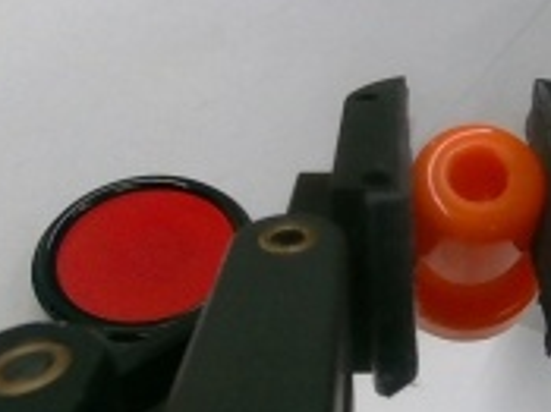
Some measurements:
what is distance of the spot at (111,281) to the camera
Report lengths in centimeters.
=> Roughly 22.6 centimeters.
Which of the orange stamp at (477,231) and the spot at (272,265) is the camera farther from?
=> The orange stamp at (477,231).
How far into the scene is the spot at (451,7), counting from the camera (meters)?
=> Roughly 0.366 meters.
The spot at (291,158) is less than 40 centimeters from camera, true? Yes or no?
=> Yes.
